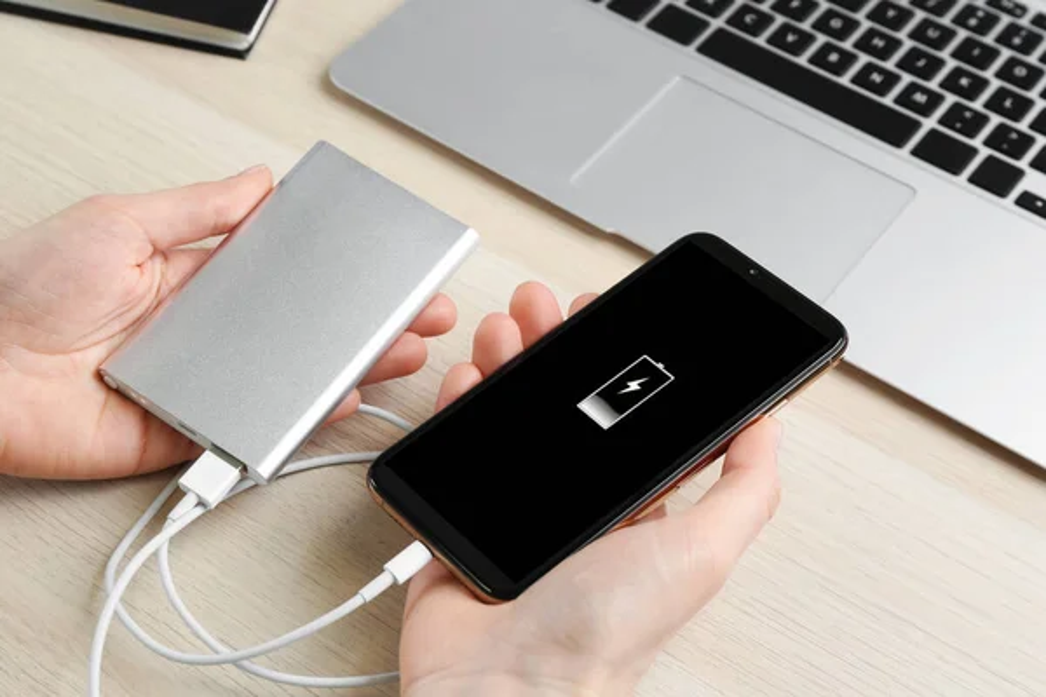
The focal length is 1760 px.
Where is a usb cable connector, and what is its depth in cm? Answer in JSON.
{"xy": [206, 483], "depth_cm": 57.0}
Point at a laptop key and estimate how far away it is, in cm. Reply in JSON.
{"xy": [811, 87], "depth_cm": 71.1}
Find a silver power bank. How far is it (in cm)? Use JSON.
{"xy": [290, 311], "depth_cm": 59.1}
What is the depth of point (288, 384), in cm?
57.8
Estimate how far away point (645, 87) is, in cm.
71.5
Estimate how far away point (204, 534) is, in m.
0.59
